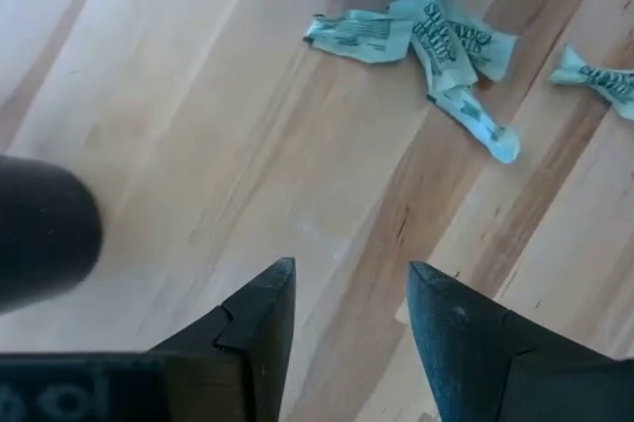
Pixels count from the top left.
If columns are counted from the image's right edge, is the pale green packet near 633,89's column number minus the black round cup's positive or negative?
A: negative
B: positive
A
If this image were rotated a full 360 degrees, on which side of the black round cup would the pale green packet near 633,89 be, left or right?
A: right
B: left
A
